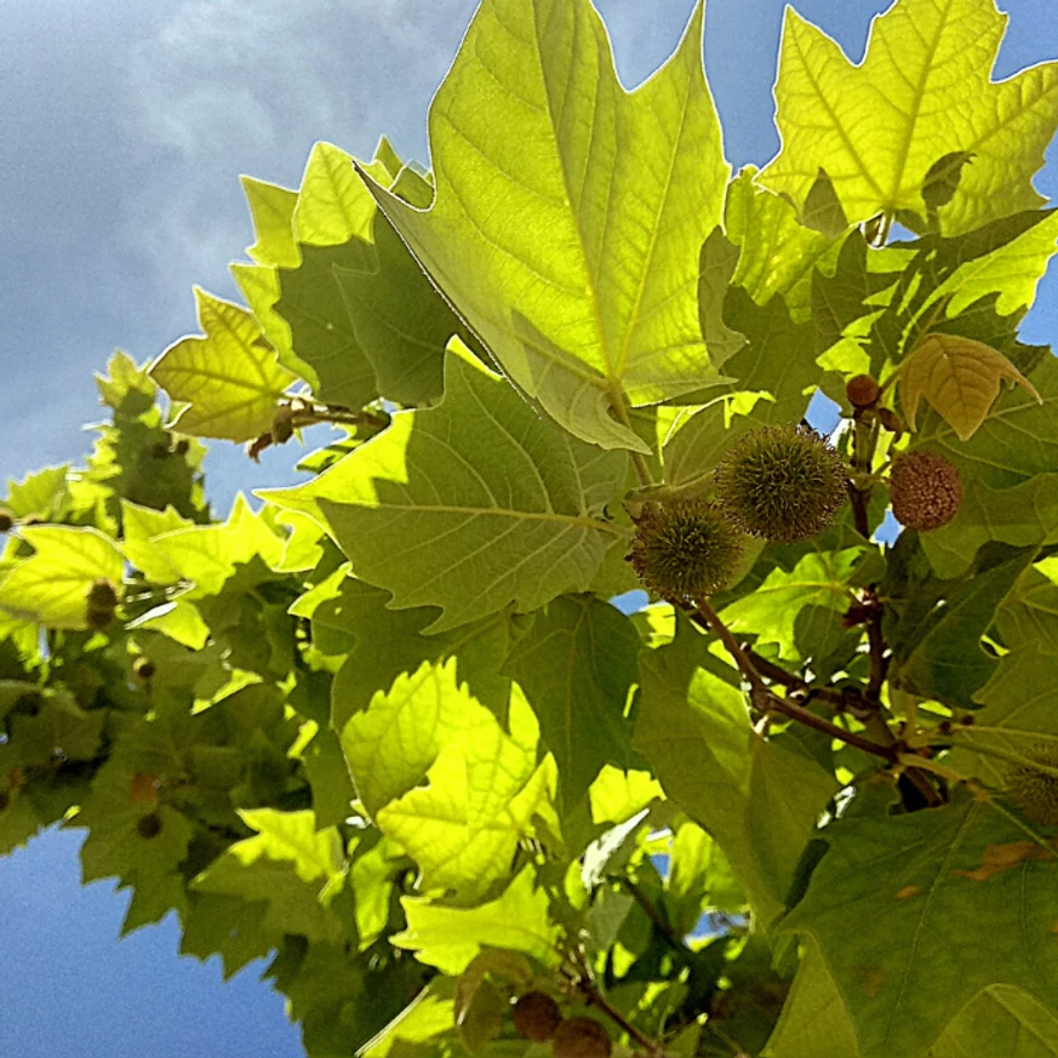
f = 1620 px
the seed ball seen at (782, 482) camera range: 15.3 in
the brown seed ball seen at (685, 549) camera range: 15.5 in
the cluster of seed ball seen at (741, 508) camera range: 15.5 in
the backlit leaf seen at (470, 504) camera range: 16.0 in
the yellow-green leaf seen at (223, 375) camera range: 23.2 in
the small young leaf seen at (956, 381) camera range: 16.1 in
